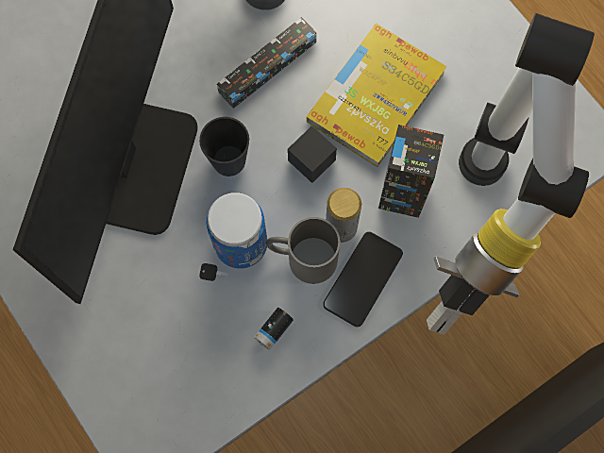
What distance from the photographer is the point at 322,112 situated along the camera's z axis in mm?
1577

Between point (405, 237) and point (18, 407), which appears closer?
point (405, 237)

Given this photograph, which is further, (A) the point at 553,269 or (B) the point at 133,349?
(A) the point at 553,269

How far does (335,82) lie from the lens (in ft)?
5.225

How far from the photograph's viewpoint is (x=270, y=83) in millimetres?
1618

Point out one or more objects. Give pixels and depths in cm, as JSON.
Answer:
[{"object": "cup", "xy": [225, 144], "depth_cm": 157.6}, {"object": "mug", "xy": [310, 249], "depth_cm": 153.1}]

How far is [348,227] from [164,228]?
310 millimetres

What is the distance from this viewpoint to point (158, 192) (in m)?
1.553

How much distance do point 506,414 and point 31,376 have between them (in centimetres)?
117.8

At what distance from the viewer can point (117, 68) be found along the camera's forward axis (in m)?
1.337

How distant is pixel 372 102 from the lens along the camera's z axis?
1.582 metres

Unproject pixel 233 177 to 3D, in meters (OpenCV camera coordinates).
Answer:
(-0.115, -0.082, 1.570)

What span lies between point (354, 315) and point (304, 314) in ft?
0.265

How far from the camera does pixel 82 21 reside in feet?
5.422

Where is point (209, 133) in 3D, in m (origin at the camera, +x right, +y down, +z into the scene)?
(-0.150, -0.151, 1.517)

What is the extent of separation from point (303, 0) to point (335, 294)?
54.0 cm

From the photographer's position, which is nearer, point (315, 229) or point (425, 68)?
point (315, 229)

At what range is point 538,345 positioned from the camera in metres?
2.371
